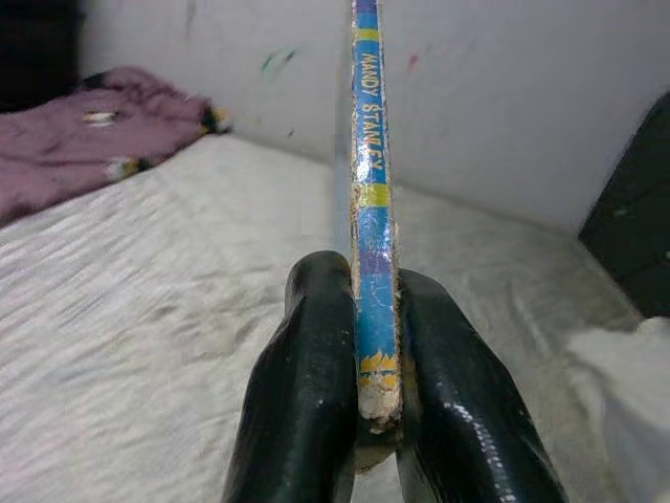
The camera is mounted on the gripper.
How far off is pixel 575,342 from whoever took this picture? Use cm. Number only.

72.2

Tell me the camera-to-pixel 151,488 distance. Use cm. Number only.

42.5

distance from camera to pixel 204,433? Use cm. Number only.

49.0

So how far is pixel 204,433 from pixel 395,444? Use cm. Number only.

48.5

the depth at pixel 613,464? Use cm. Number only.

56.9

